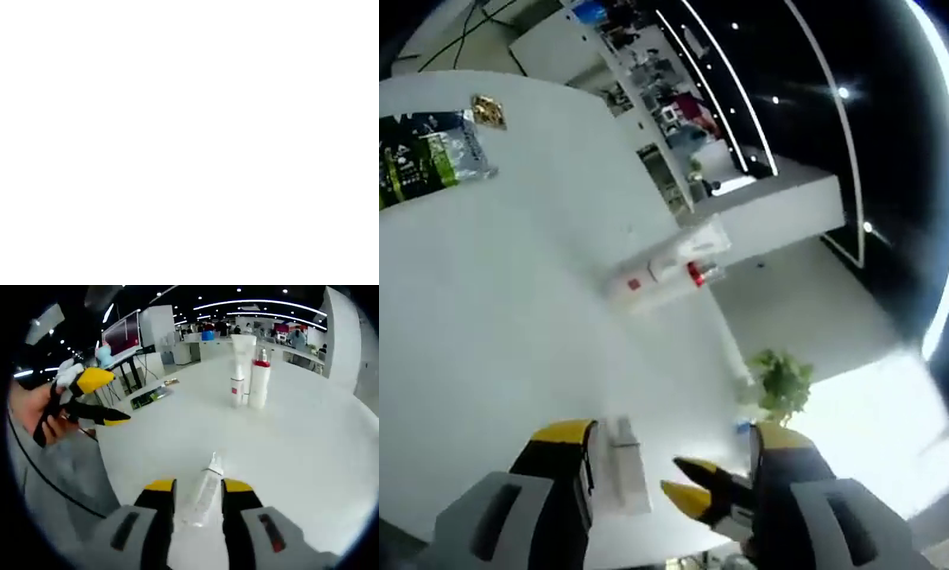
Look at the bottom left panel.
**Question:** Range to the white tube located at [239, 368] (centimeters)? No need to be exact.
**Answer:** about 25 centimeters

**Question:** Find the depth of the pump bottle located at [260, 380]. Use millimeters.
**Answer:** about 245 millimeters

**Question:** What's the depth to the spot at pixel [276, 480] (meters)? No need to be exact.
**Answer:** about 0.16 meters

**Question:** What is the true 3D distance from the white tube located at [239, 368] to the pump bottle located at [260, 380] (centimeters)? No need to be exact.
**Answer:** about 5 centimeters

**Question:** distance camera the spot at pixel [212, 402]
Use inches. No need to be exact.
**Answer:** about 14 inches

